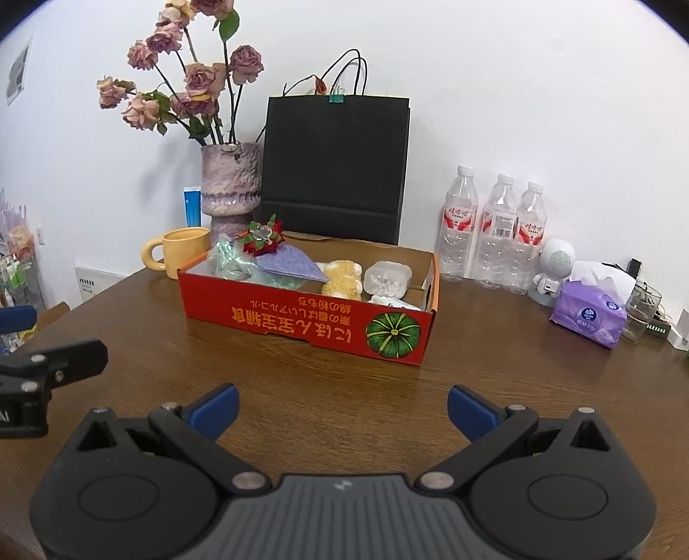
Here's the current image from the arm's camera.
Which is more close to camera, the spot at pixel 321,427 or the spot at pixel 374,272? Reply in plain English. The spot at pixel 321,427.
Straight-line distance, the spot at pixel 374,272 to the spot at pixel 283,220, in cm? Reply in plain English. The distance is about 20.3 cm.
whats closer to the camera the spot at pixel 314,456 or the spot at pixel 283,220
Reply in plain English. The spot at pixel 314,456 is nearer the lens.
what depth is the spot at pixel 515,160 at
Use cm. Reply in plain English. Depth: 50.7 cm.
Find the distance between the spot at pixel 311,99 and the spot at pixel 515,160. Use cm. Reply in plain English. Just about 39.5 cm.
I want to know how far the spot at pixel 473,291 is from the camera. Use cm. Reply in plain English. Roughly 56.6 cm.
